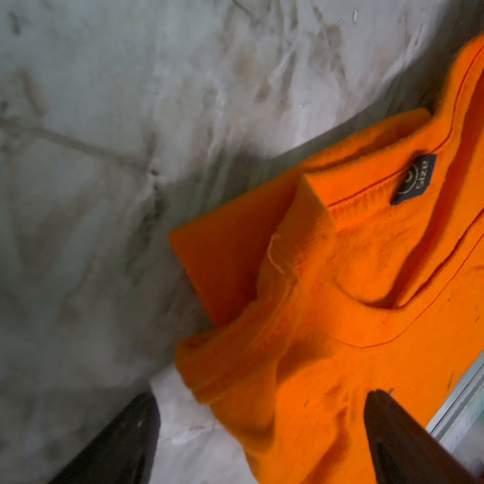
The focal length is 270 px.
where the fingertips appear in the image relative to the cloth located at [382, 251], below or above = below
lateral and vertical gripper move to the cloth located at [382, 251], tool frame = 5.3 centimeters right / 3.3 centimeters up
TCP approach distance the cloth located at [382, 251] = 4.4 centimeters
